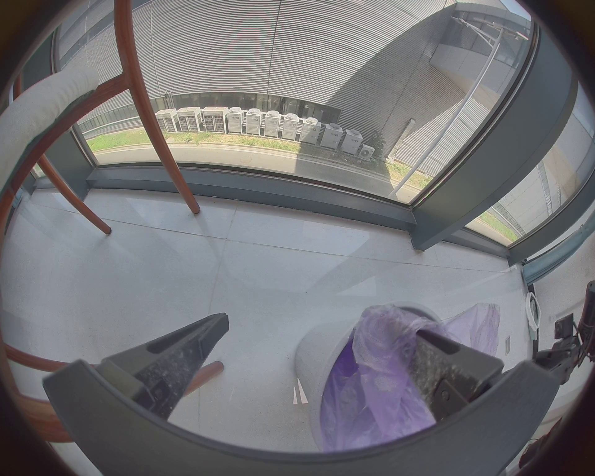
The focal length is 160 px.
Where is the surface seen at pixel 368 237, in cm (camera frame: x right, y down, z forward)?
(23.9, -0.3, 51.6)

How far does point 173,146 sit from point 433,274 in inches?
43.58

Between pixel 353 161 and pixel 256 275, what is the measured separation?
432mm

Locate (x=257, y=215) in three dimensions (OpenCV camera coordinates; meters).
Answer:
(-0.120, -0.070, 0.473)

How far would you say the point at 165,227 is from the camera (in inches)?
15.60

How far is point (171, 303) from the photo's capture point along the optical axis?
1.035ft

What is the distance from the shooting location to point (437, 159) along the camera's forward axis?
1.234 feet

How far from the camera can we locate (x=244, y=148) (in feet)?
1.581

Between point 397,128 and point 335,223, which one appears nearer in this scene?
point 397,128

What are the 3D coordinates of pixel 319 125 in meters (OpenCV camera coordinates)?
(0.059, -0.299, 0.369)

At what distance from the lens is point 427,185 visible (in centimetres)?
46.3

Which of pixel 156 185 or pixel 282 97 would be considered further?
pixel 156 185

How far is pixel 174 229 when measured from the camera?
1.313 ft

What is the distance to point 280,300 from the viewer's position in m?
0.376

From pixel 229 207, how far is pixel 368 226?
1.535 feet

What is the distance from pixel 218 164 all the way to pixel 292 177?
0.828 ft

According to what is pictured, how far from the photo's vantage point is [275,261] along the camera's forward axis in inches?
16.49

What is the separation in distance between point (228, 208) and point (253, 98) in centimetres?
31.6

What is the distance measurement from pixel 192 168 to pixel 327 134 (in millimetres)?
441

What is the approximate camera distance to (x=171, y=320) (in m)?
0.297
